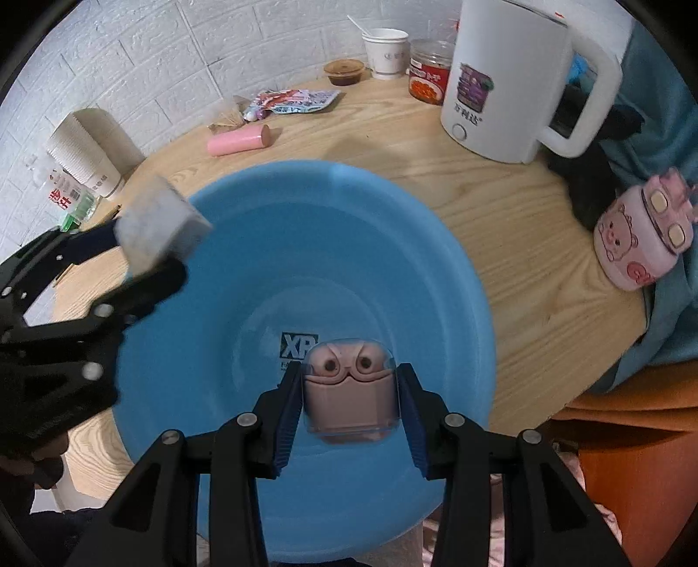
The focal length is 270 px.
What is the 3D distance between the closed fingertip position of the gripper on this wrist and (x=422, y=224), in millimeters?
87

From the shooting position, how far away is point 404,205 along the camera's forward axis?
149mm

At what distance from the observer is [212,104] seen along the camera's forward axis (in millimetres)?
342

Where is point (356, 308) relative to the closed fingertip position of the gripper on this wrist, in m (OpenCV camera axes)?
(0.006, -0.025, 0.086)

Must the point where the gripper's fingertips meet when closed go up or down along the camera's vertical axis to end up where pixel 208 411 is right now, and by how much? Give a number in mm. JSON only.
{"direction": "down", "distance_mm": 54}

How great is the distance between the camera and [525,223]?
250 millimetres

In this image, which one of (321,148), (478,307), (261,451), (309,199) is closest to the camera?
(261,451)

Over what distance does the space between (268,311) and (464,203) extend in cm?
22.8

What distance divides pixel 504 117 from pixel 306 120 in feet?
0.868

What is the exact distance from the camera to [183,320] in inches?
7.08

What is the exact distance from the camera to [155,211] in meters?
0.076

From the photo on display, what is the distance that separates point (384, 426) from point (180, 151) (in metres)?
0.493

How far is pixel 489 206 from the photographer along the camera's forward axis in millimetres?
259

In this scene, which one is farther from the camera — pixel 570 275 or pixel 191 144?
pixel 191 144

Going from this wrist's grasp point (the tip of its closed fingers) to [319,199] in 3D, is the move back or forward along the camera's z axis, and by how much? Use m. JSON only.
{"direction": "forward", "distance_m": 0.050}

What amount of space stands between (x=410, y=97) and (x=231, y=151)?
284 mm

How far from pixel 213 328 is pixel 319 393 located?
139mm

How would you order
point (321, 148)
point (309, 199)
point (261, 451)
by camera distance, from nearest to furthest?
point (261, 451), point (309, 199), point (321, 148)

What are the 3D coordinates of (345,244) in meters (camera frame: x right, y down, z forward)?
(-0.002, -0.037, 0.200)

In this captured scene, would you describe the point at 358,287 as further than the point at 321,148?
No

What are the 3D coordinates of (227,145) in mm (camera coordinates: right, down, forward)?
(-160, -197, 293)

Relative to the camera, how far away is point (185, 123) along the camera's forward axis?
0.349m

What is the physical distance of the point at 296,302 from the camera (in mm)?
220

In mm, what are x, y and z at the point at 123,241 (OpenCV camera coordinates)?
(-86, -20, 75)

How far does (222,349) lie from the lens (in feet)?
0.660

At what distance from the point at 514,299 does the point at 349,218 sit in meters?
0.177
